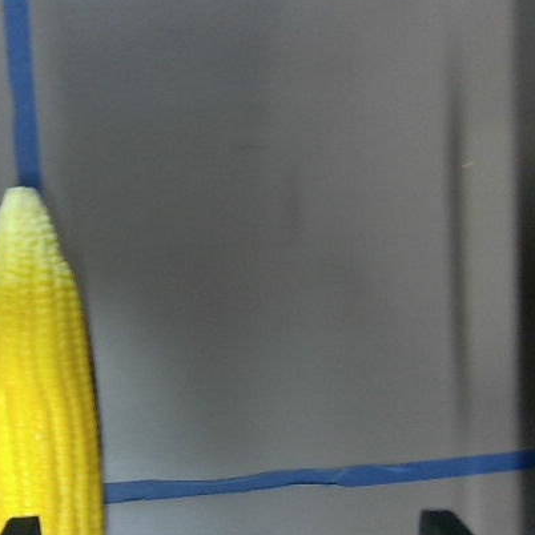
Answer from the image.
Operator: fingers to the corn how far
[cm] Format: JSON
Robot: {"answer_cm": 10.7}
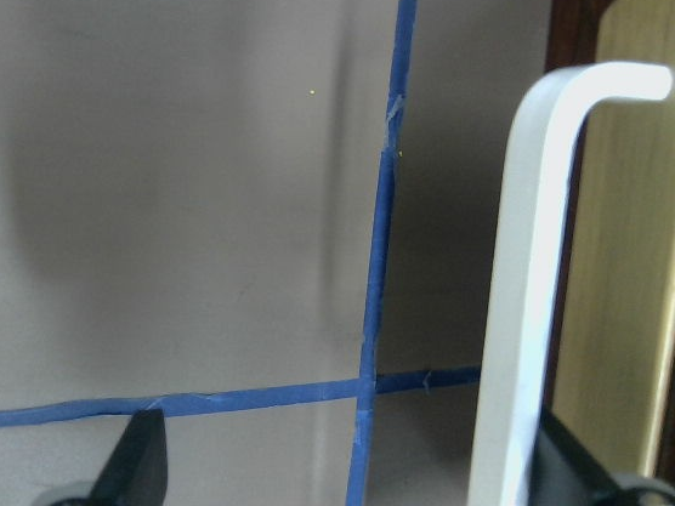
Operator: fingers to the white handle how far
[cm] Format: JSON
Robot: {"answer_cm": 9.9}
